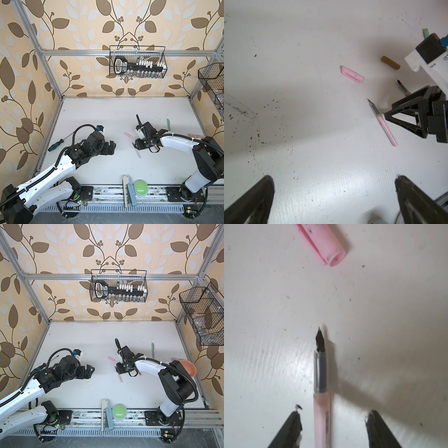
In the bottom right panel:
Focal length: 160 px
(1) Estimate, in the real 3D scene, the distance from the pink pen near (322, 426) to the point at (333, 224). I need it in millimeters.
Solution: 133 mm.
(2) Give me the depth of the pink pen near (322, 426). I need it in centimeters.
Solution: 12.6 cm.
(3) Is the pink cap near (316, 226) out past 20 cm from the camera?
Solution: No.
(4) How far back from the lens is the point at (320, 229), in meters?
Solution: 0.094 m.
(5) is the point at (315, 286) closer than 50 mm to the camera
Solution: No.
